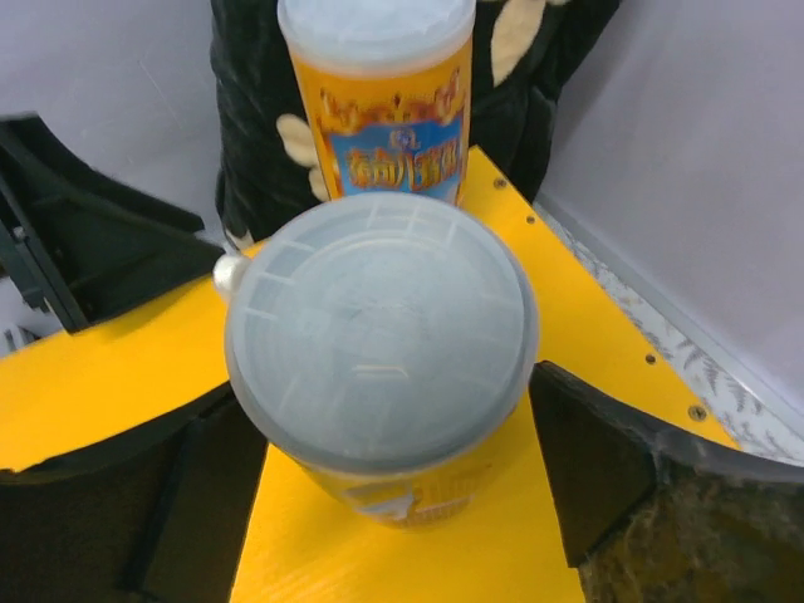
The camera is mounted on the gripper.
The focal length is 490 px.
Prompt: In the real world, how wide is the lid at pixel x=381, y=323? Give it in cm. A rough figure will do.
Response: 6 cm

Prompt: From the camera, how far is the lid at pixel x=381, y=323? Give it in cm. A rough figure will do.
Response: 10 cm

